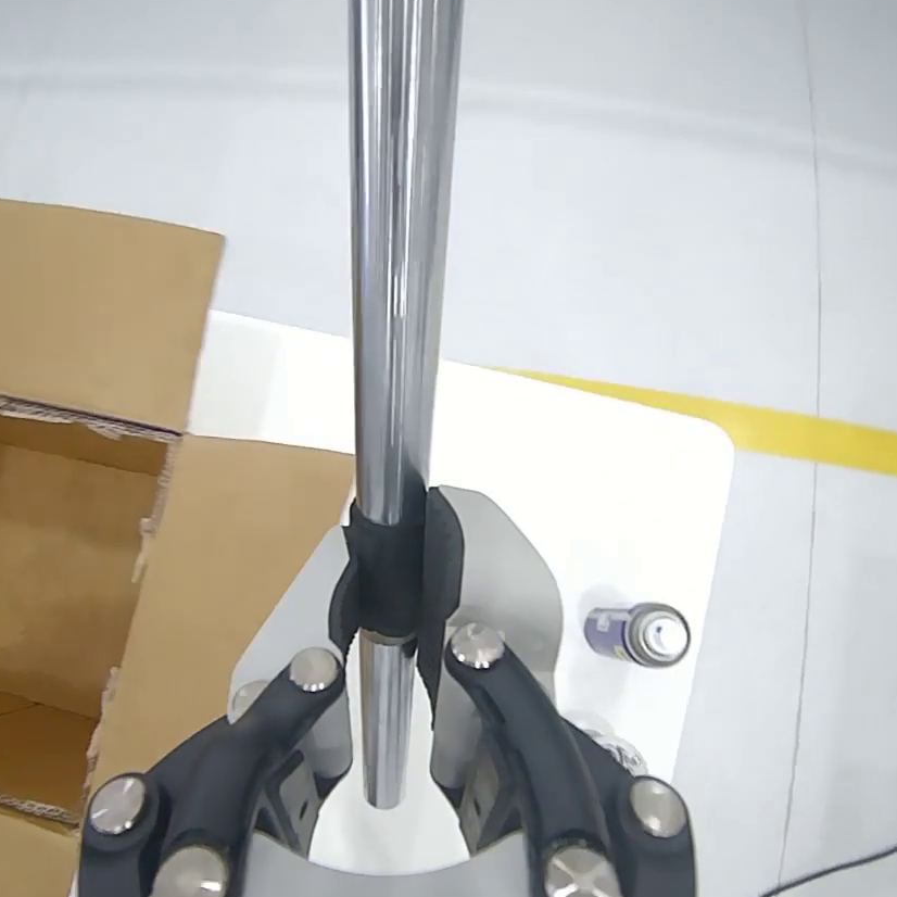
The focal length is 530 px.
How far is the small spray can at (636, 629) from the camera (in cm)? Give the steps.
True size ≈ 4.1 cm
Edges: (636, 604), (636, 664)
Apparent size = 664 - 604 = 60 px
Depth = focal length · true size / apparent size = 530 · 4.1 / 60 = 36.2 cm
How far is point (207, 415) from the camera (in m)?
0.473
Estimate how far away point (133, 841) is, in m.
0.067
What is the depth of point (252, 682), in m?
0.087
